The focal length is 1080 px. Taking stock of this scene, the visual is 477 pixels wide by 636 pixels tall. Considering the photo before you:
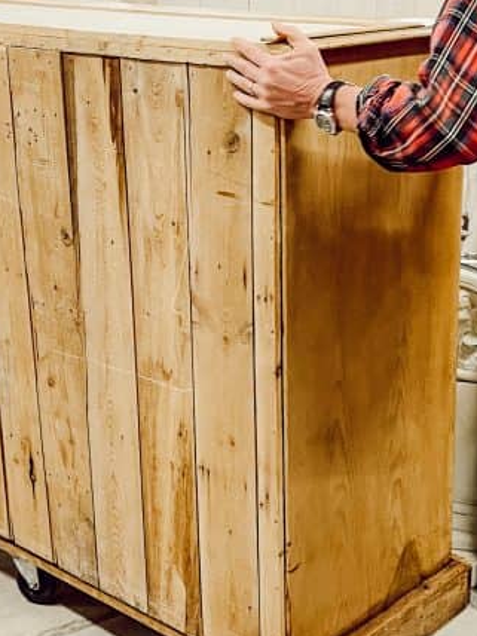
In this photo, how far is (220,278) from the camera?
1816mm

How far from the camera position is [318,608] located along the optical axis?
1.98 metres

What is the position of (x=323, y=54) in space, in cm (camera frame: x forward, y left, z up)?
(172, -14, 42)

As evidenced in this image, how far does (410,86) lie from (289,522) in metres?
0.78

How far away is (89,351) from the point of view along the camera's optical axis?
2.12 m

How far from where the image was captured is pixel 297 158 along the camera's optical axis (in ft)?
5.62

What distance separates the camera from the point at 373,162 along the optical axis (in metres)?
1.87

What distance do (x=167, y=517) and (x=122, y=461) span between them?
0.15 m

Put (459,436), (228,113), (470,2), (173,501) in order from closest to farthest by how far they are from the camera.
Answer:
(470,2), (228,113), (173,501), (459,436)

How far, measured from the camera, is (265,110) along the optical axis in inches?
64.8

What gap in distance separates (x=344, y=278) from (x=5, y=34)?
2.57 feet

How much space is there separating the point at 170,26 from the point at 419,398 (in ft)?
2.82

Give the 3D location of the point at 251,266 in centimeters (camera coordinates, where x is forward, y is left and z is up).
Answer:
(176, -2, 8)

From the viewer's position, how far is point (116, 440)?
2119 millimetres

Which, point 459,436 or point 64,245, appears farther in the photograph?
point 459,436

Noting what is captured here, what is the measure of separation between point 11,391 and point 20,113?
0.61m

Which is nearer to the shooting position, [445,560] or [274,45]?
[274,45]

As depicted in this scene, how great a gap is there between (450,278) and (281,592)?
2.33ft

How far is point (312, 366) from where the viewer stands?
184 cm

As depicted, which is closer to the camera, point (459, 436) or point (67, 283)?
point (67, 283)

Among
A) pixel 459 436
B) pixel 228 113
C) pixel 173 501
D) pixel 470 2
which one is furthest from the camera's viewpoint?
pixel 459 436

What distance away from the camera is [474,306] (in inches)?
107

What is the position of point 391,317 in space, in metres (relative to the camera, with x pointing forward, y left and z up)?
(2.01, -0.29, 0.00)
